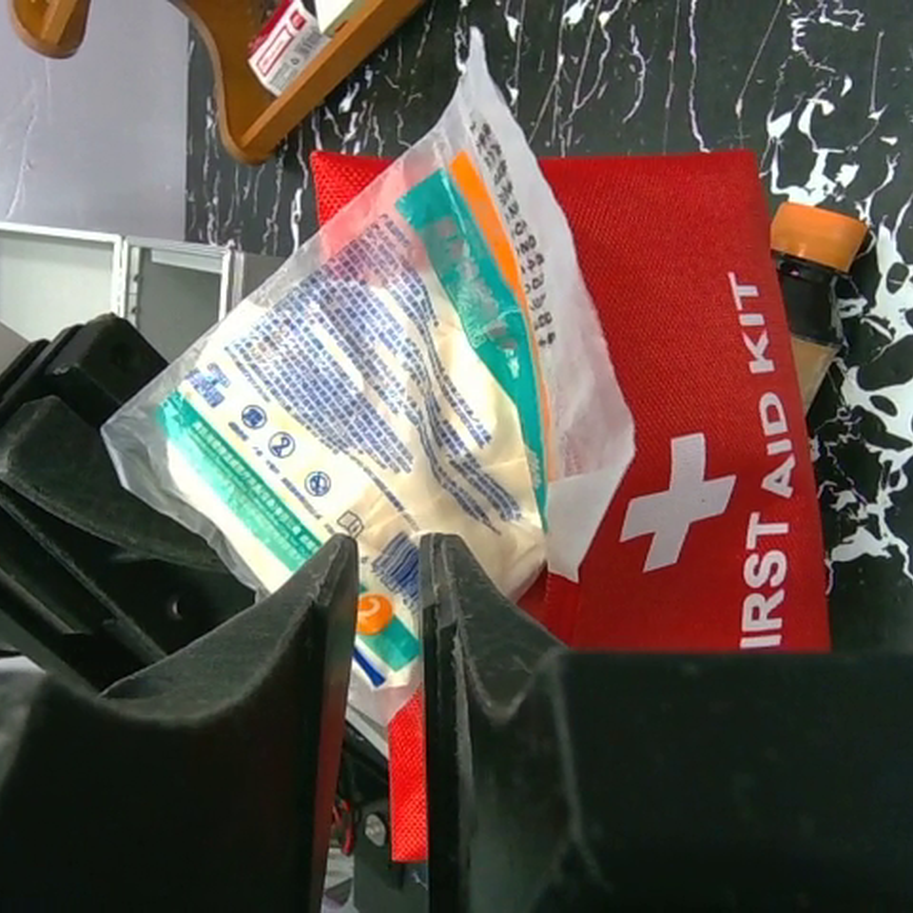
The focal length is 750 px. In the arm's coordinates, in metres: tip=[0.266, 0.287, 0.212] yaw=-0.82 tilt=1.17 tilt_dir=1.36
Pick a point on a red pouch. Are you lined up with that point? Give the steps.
Red pouch: pixel (702, 562)
Going straight down, the gripper lands at: (820, 503)
Offset right in the image ≈ 0.015 m (measured in the arm's xy plane; from this camera angle, the point appears left of the landing spot)
Offset up in the image ≈ -0.010 m
Image right, in the arm's axes = (cos(yaw), sin(yaw)) = (cos(-0.82), sin(-0.82)) = (0.682, -0.731)
Image up, in the arm's axes = (-sin(yaw), cos(yaw)) = (0.731, 0.682)
Move = offset right × image right + offset up × image up = 0.015 × (0.682, -0.731) + (-0.010) × (0.731, 0.682) = (0.003, -0.018) m
Target = tip + move = (0.266, 0.287) + (0.003, -0.018) = (0.269, 0.269) m
Length of the move = √(0.003² + (-0.018)²) = 0.018 m
Lined up (within 0.02 m)? 0.018 < 0.02, so yes
